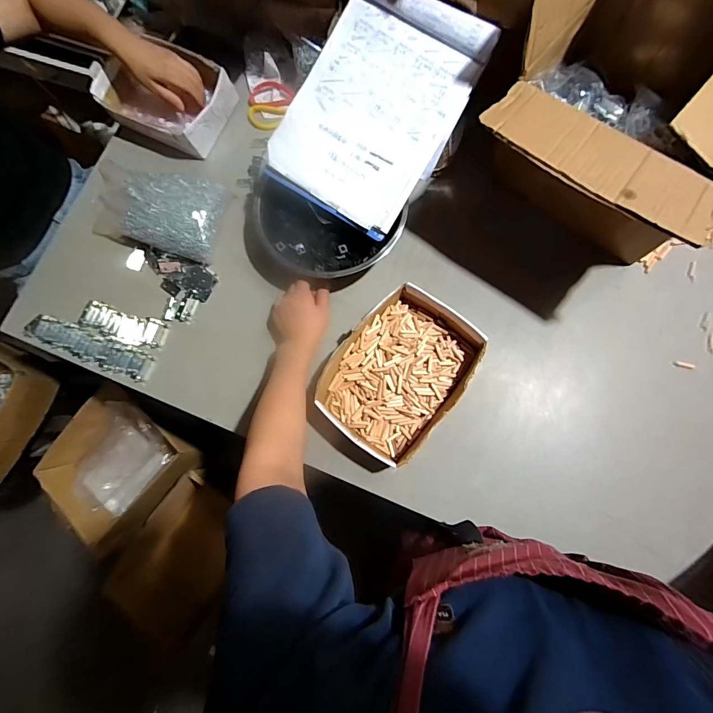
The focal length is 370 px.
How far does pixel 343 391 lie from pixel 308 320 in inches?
4.94

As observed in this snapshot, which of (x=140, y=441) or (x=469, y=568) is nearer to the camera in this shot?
(x=469, y=568)

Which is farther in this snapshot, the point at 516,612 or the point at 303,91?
the point at 303,91

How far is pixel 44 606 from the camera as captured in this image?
1.510m

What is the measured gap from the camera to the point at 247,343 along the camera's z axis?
66.8cm

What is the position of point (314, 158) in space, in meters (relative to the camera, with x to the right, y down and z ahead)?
(-0.061, -0.292, 0.564)

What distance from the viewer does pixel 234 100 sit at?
727 mm

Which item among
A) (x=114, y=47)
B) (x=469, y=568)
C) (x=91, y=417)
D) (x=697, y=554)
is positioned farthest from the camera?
(x=91, y=417)

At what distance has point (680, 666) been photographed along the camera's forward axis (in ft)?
0.701

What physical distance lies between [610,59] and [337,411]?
737 millimetres

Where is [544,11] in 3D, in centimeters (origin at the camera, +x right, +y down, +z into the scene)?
(21.4, -39.0, 42.9)

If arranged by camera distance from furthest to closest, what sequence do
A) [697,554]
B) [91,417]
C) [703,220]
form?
[91,417] → [697,554] → [703,220]

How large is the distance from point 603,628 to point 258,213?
65.8 centimetres

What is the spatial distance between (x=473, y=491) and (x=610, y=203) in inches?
17.29

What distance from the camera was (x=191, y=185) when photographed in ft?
2.145

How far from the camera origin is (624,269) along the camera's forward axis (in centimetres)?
61.5

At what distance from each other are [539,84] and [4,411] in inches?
47.02

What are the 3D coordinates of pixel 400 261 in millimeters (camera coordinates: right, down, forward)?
(79, -165, 663)

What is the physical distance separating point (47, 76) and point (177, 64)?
2.171 feet

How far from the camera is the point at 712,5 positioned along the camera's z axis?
456 millimetres

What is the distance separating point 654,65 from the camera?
1.860ft

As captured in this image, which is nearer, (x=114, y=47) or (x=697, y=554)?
(x=697, y=554)

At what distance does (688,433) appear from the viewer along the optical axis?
22.39 inches
